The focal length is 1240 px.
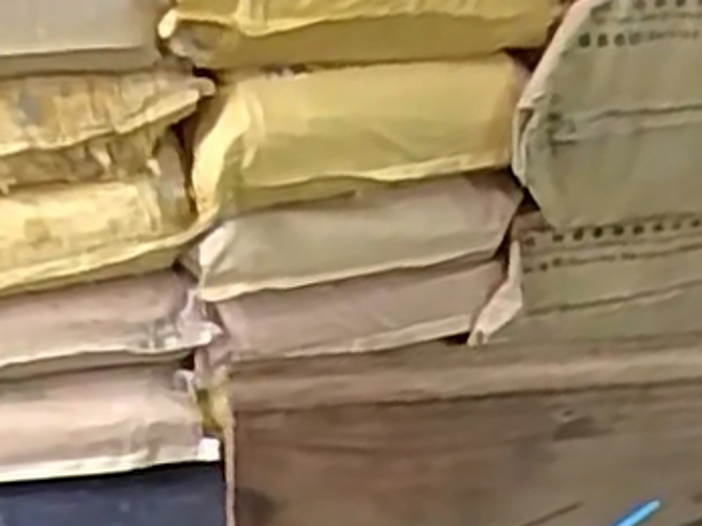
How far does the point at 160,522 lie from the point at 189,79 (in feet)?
1.74

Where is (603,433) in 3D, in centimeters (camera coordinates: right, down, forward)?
(8.6, 5.9, 42.1)

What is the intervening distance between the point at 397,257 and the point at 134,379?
0.34m

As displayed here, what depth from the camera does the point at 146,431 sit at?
4.902 feet

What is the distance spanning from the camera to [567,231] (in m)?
1.54

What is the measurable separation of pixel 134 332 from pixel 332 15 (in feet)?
1.41

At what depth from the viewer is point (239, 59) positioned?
1.35 m

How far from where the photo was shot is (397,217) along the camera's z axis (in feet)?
4.79

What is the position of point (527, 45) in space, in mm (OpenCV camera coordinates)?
(196, -241, 1384)

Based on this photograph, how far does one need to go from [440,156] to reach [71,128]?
418 millimetres

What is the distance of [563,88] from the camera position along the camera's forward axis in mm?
1399

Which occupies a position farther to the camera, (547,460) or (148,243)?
(148,243)

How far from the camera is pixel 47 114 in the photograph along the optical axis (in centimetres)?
136.3

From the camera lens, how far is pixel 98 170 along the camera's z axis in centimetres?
138.5

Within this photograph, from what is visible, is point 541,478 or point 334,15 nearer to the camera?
point 541,478

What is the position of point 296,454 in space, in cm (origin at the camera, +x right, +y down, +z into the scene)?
(-1.8, 6.2, 39.8)

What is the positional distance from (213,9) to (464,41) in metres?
0.28

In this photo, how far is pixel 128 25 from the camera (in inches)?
50.48

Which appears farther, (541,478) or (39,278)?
(39,278)

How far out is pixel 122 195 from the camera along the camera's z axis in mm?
1381

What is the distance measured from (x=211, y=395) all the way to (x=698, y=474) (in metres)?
1.11
